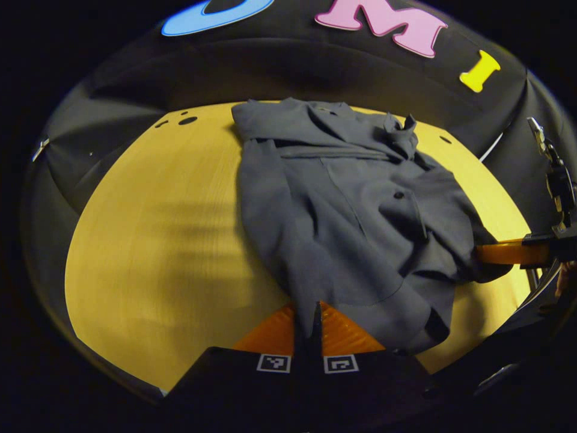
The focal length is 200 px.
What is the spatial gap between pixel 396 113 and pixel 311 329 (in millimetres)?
717

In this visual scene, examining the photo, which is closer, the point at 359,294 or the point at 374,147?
the point at 359,294

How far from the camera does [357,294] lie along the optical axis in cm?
14.9

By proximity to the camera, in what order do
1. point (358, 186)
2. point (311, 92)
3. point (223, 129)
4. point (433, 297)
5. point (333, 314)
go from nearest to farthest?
point (333, 314) → point (433, 297) → point (358, 186) → point (223, 129) → point (311, 92)

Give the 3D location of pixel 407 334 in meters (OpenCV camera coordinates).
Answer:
(0.102, 0.120, 0.115)

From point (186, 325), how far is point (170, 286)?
0.159ft

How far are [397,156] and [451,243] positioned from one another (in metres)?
0.205

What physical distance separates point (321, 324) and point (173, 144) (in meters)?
0.445

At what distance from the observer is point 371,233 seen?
20.0cm

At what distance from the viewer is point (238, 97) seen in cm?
46.3

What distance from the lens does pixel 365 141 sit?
0.316 meters

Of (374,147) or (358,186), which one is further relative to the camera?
(374,147)

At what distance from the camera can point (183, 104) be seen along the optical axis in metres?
0.443

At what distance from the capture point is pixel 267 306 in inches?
6.13

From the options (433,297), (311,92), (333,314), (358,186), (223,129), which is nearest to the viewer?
(333,314)

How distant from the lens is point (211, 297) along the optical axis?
15.9 centimetres

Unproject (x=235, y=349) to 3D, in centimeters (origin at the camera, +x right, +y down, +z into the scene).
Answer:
(-3.0, 7.6, 7.4)

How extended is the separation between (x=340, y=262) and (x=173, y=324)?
0.183 m

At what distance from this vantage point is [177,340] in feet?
0.412

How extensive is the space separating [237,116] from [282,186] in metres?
0.211

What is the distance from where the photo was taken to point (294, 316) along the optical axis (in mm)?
114

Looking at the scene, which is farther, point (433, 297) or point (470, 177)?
point (470, 177)

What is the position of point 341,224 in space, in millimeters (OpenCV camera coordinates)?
(53, 9, 190)
